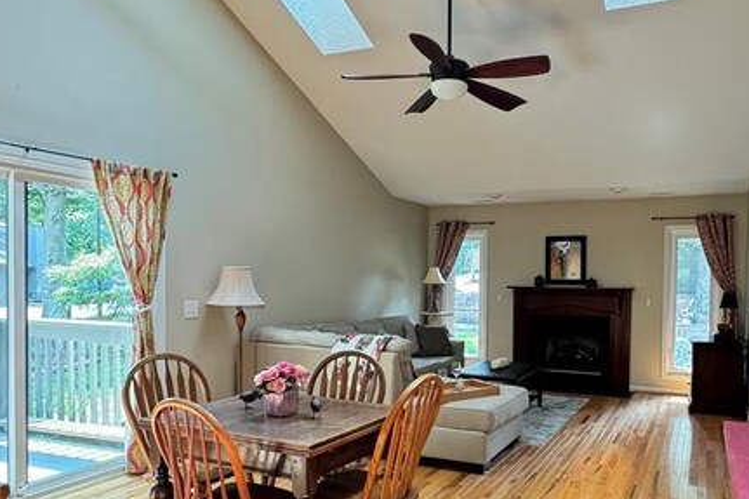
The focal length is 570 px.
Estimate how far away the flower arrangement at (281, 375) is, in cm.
253.5
